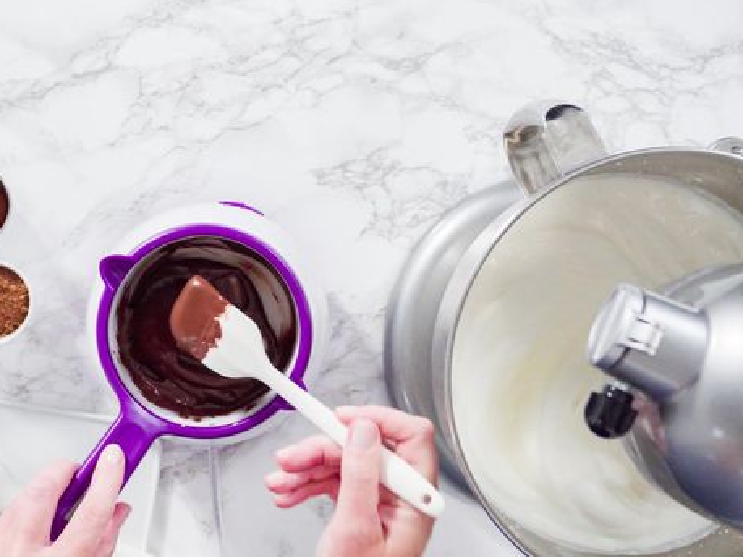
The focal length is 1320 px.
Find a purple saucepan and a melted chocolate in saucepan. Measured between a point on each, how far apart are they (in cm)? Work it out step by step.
Purple saucepan: at (136, 405), depth ≈ 82.2 cm
Melted chocolate in saucepan: at (161, 345), depth ≈ 88.4 cm
Gap in the image plane ≈ 3.5 cm
Depth gap = 88.4 − 82.2 = 6.2 cm
Straight-line distance = √(gap in the image plane² + depth gap²) = √(3.5² + 6.2²) = 7.1 cm
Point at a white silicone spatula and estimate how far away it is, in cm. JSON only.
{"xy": [251, 360], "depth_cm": 81.6}
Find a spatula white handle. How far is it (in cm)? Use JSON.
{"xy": [339, 434], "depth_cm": 80.6}
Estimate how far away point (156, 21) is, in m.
0.951
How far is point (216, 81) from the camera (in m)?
0.952
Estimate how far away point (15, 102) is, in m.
0.955
